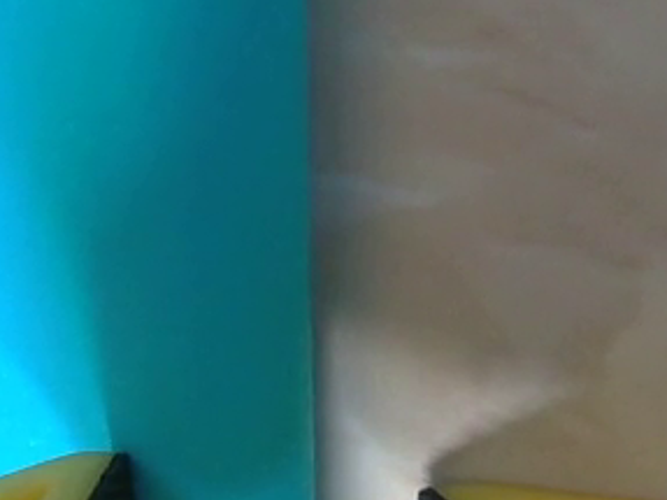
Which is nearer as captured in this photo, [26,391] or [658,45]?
[658,45]

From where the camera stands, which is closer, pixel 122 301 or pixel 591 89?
pixel 591 89

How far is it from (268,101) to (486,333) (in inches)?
1.00

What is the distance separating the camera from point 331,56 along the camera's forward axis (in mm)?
66

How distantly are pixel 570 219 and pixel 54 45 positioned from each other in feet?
0.142

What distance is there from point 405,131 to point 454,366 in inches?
0.84

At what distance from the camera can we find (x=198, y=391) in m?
0.087

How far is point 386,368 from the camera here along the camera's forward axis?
0.081 meters

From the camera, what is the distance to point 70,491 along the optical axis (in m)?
0.083

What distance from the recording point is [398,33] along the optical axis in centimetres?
6.3

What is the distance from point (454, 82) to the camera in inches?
2.51

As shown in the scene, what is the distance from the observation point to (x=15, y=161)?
83mm

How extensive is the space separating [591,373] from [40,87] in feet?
0.166

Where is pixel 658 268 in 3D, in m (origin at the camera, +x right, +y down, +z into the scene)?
(0.023, 0.001, 0.065)

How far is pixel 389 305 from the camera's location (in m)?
0.077

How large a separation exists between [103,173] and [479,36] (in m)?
0.035

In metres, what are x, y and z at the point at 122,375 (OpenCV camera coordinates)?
(-0.021, 0.012, 0.091)

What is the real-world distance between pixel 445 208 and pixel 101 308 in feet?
0.120

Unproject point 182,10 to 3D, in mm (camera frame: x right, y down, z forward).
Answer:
(-11, -18, 66)

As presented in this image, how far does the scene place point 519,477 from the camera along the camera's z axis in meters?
0.082

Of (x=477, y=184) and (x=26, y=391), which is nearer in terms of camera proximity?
(x=477, y=184)
